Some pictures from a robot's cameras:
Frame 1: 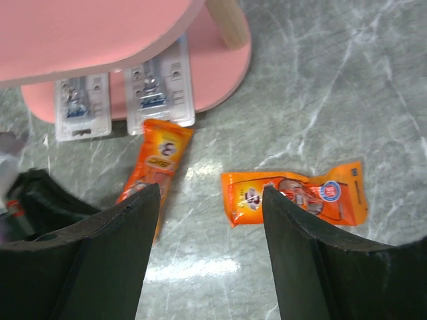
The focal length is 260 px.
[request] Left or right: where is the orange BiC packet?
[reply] right
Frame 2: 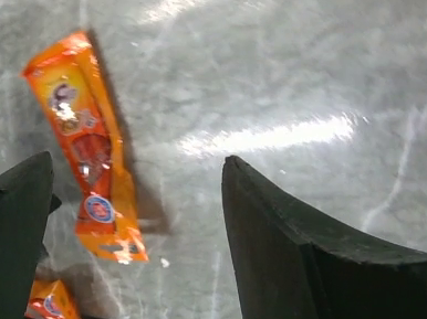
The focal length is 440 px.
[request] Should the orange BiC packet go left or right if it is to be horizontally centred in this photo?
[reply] right
